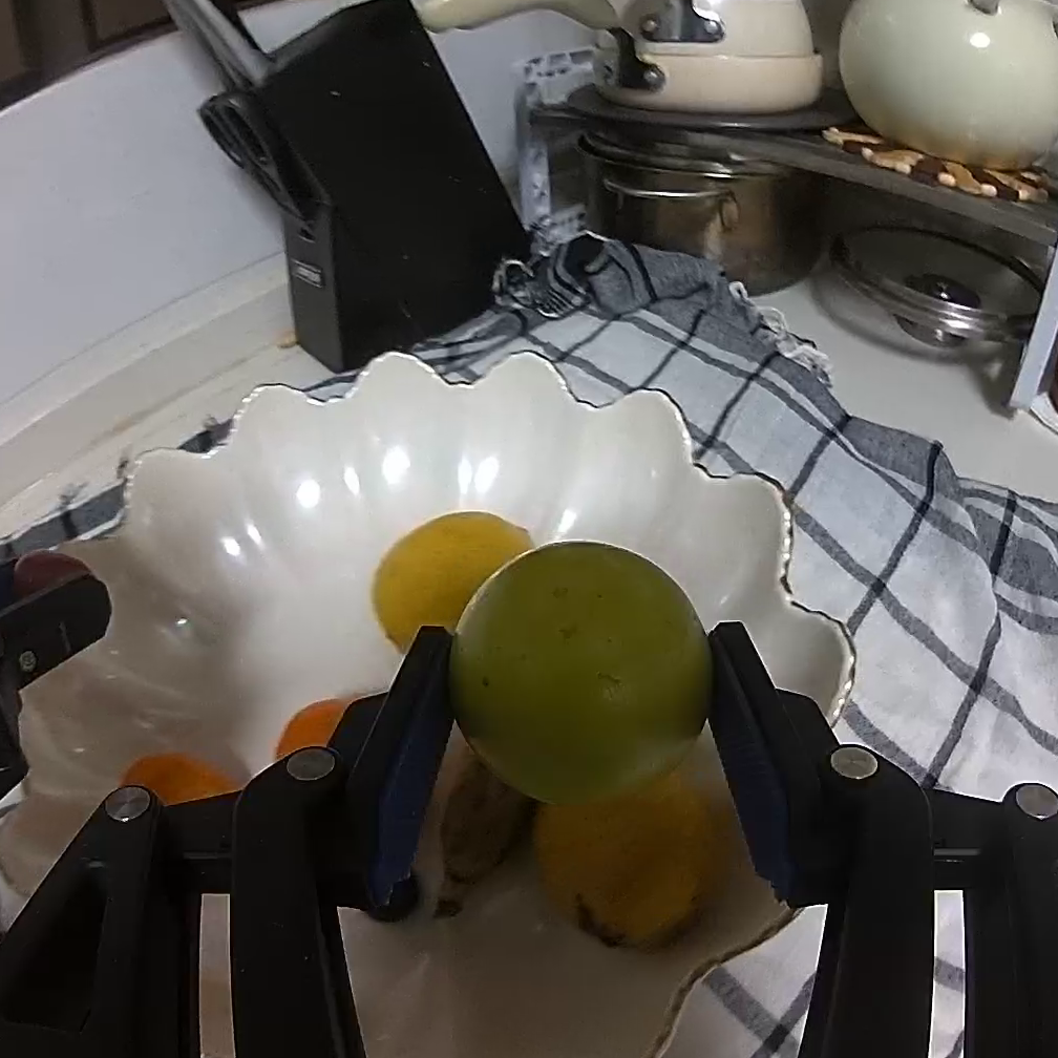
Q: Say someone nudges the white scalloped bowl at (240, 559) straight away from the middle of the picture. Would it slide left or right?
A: left
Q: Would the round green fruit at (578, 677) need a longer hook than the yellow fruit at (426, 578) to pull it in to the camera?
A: no
